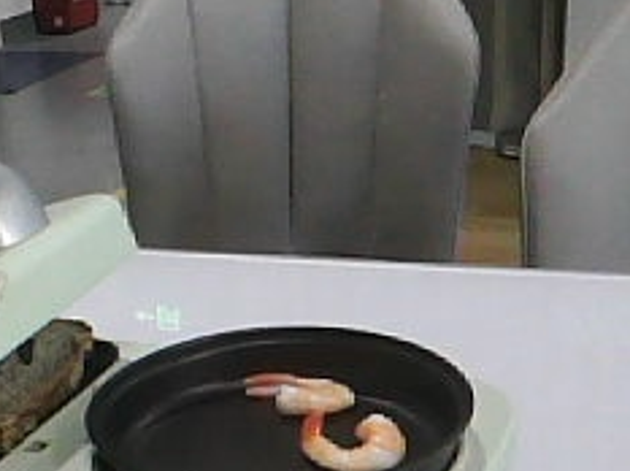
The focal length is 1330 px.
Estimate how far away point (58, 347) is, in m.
0.648
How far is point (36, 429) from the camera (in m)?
0.600
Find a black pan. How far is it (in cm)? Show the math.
Pixel: (171, 420)
Endpoints: (87, 429), (463, 429)
Size in pixels = 463 - 87 = 376 px
Real size ≈ 15.6 cm
Distance = focal length · real size / size in pixels = 1330 · 15.6 / 376 = 55.2 cm
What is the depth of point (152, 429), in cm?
59.5
